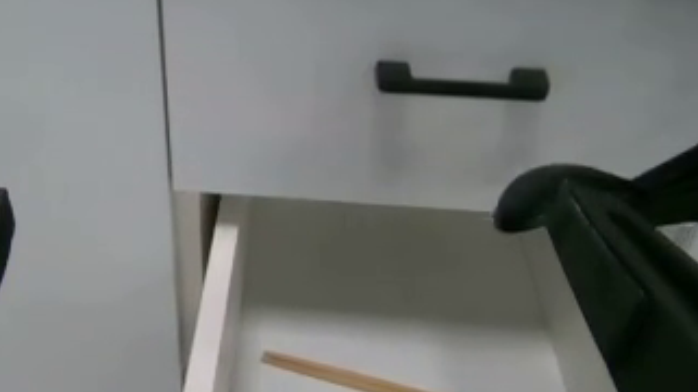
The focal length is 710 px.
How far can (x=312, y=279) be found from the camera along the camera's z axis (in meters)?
0.670

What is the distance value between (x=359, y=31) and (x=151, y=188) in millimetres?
181

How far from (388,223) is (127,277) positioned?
293mm

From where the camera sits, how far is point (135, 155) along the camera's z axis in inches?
18.78

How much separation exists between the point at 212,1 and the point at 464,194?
0.215m

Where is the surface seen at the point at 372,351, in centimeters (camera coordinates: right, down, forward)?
(1.9, 13.6, 62.0)

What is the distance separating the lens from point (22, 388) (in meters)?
0.619

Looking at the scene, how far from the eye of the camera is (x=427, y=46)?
0.444 meters

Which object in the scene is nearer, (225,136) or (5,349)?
(225,136)

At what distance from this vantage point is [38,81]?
1.442 feet

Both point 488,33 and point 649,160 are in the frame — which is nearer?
point 488,33

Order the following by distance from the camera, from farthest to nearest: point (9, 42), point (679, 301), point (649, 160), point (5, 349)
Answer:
point (5, 349) → point (649, 160) → point (9, 42) → point (679, 301)

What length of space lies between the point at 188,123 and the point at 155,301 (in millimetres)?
169

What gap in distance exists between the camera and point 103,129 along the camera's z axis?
46.3cm

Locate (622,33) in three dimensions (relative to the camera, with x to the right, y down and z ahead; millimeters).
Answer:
(154, -92, 448)

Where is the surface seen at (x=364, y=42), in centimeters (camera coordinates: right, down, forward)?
(0.7, -9.0, 43.9)

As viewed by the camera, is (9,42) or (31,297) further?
(31,297)

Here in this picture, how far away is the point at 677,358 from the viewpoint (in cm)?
10.1

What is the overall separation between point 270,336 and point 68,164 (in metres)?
0.237

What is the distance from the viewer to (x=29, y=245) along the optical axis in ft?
1.700

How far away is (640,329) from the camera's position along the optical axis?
0.111 meters

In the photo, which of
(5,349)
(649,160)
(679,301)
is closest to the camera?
(679,301)

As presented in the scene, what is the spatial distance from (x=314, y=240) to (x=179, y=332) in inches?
7.17
